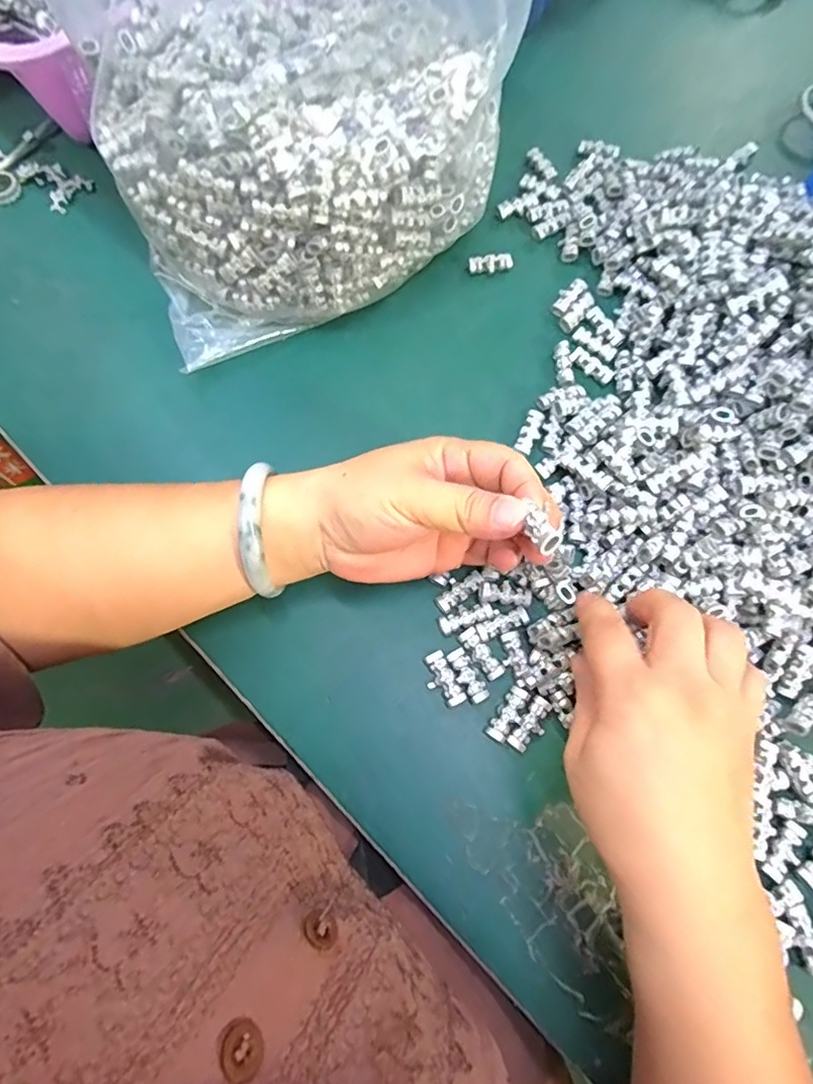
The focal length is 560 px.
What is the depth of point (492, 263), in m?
0.386
